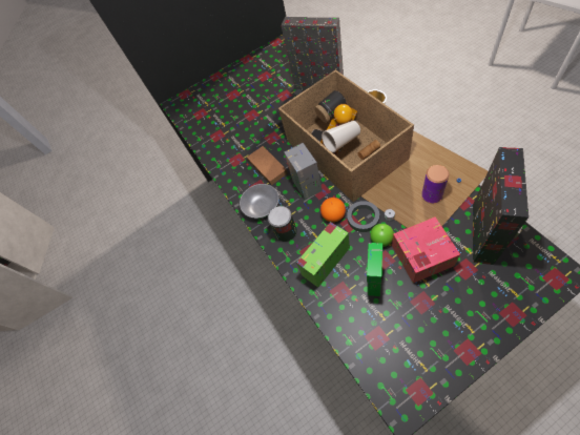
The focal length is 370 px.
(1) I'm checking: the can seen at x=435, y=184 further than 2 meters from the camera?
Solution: No.
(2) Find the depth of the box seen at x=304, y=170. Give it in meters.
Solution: About 1.15 meters.
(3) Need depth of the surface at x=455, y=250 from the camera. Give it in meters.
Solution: About 1.00 meters.
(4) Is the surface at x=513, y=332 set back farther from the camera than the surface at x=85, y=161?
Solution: No.
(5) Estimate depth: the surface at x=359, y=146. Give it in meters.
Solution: About 1.35 meters.
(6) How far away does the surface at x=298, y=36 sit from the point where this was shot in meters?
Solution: About 1.34 meters.
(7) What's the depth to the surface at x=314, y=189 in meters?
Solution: About 1.26 meters.
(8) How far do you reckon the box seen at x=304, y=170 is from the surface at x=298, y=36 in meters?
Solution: About 0.54 meters.
